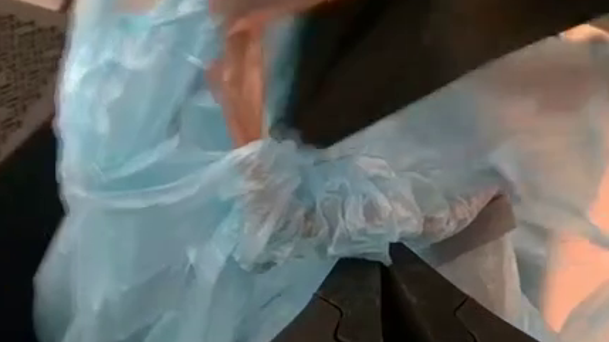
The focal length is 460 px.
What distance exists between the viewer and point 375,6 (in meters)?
0.088

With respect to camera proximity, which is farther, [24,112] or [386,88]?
[24,112]

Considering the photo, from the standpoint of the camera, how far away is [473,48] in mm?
86

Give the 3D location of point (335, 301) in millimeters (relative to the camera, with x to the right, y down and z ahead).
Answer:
(5, 21, 72)

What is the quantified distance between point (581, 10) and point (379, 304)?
0.221ft

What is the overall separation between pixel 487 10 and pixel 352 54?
0.026 m

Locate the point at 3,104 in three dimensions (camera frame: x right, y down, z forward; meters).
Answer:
(-0.404, -0.090, 0.653)

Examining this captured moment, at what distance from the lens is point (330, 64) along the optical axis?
9.4 centimetres

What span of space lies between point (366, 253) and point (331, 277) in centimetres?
1.4

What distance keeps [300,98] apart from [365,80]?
0.017m

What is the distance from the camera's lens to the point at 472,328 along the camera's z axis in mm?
62

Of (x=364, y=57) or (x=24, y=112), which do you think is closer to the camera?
(x=364, y=57)

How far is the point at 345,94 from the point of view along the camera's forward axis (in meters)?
0.093

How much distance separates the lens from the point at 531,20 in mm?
84

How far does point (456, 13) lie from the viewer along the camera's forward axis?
0.262ft

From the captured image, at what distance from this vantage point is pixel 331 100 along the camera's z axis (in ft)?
0.310
